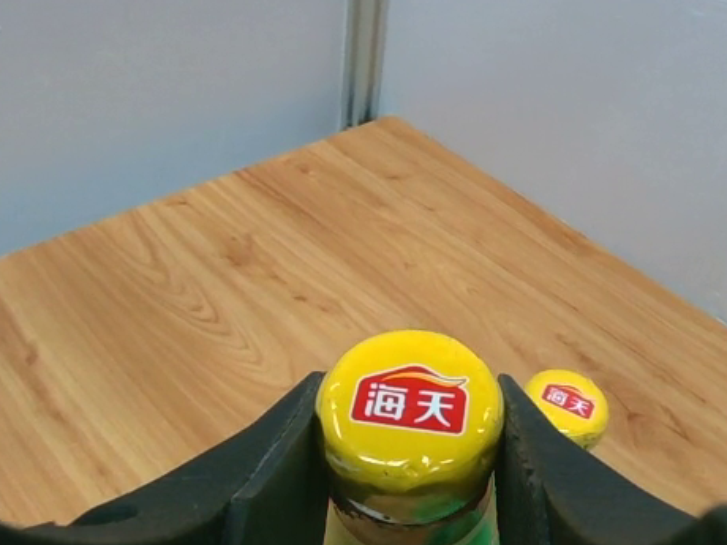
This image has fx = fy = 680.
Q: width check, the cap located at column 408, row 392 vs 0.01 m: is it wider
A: yes
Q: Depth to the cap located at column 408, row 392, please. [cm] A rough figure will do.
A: It's roughly 12 cm from the lens.
